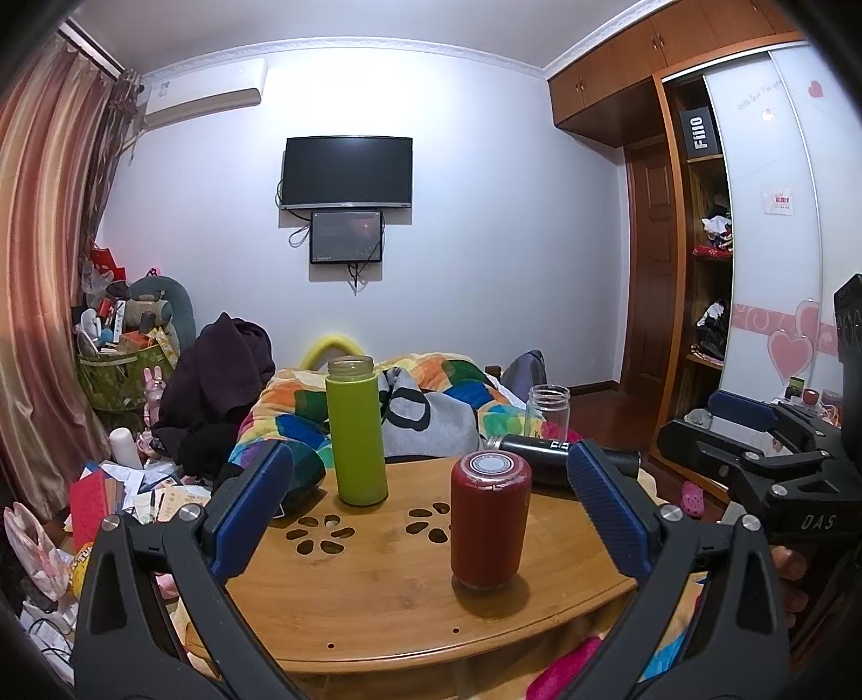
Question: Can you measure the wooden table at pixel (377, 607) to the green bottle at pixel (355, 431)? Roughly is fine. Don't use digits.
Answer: eight inches

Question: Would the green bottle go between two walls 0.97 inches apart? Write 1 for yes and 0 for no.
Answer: 0

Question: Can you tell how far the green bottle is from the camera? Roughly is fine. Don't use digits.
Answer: fourteen inches

